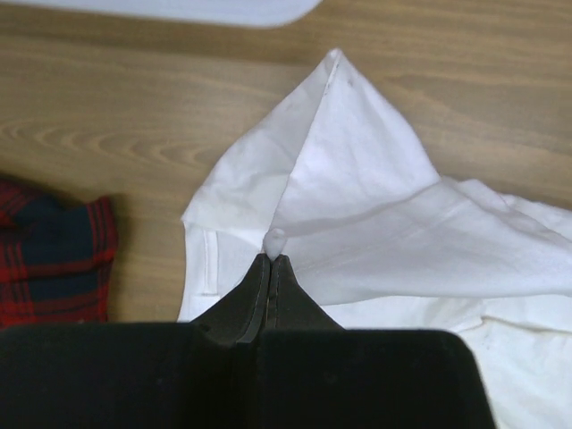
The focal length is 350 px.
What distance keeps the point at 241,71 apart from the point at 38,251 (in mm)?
194

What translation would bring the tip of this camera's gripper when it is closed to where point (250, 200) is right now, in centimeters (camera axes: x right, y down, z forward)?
(-2.4, -3.3, 13.0)

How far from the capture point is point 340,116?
253 mm

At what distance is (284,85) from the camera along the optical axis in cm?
26.1

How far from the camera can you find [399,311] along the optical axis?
0.971 feet

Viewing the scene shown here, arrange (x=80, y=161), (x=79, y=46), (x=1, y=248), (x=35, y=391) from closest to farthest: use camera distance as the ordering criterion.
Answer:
(x=35, y=391)
(x=1, y=248)
(x=79, y=46)
(x=80, y=161)

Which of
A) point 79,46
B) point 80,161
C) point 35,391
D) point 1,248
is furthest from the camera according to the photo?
point 80,161

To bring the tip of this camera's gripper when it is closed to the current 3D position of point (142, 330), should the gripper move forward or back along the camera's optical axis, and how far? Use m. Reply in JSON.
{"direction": "back", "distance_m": 0.115}

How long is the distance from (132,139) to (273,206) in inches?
4.83

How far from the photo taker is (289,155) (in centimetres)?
26.9

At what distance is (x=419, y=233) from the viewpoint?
0.885 ft

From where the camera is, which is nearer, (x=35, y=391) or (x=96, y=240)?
(x=35, y=391)

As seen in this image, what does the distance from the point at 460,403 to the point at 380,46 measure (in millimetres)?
269

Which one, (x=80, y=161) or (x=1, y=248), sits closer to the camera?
(x=1, y=248)

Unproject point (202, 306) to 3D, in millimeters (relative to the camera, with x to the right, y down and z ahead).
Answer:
(-74, 75, 301)

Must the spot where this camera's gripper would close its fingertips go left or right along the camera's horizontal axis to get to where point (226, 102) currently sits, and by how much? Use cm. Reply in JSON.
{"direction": "left", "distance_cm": 4.1}

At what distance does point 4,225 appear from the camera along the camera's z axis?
0.852 ft

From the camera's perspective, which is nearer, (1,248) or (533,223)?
(1,248)

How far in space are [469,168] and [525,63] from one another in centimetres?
8.2

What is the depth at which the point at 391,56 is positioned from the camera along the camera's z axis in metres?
0.254

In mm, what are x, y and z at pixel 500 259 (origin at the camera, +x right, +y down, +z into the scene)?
(161, 31, 263)

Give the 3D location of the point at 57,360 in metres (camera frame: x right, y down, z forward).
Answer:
(-0.021, 0.013, 0.032)

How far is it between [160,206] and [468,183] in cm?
24.6

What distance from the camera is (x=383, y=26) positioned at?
0.249m

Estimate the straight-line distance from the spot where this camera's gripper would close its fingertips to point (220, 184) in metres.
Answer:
0.140

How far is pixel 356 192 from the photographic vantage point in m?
0.268

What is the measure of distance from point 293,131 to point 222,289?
0.143 m
